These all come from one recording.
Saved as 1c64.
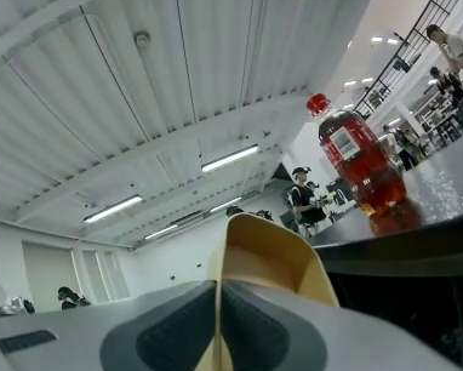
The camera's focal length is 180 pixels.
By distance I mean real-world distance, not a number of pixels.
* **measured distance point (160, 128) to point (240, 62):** 4.3 ft.
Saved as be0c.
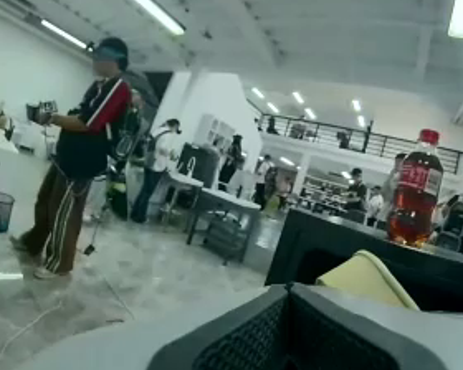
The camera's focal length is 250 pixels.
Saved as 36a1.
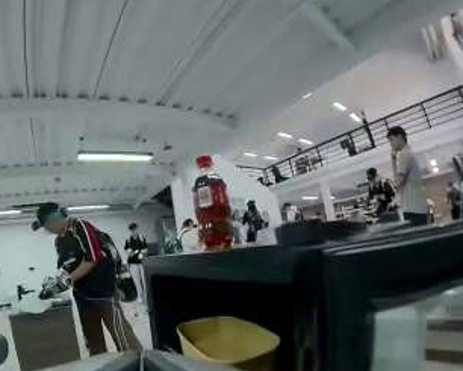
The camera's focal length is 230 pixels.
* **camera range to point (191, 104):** 10.0 ft.
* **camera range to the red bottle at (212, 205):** 1.2 ft.
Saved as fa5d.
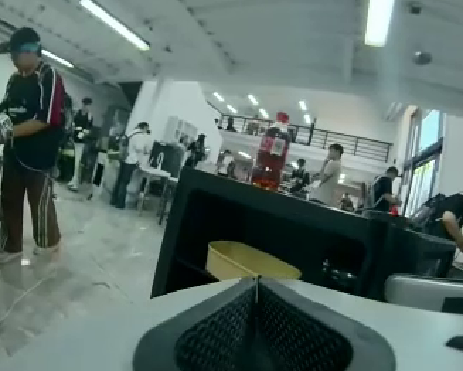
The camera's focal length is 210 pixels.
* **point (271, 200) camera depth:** 1.1 ft.
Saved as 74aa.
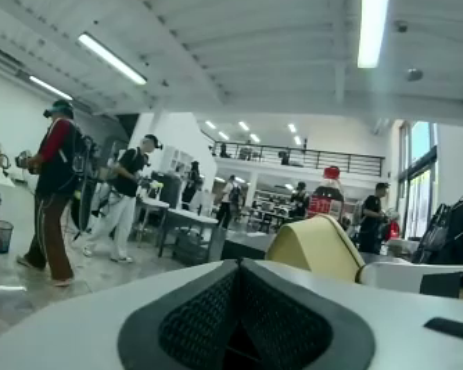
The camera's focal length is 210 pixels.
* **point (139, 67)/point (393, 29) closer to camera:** Point (393, 29).
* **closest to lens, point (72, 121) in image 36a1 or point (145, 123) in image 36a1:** Point (72, 121) in image 36a1.
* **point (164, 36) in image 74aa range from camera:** 6.7 ft.
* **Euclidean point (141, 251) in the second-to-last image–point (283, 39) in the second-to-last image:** 10.0 ft.
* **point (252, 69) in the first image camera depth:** 7.0 ft.
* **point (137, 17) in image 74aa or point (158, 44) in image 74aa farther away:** Point (158, 44) in image 74aa.
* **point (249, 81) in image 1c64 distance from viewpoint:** 7.6 ft.
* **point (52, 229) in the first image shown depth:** 9.1 ft.
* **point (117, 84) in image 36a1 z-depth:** 7.3 ft.
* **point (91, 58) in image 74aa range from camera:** 9.3 ft.
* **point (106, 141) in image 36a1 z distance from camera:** 10.4 ft.
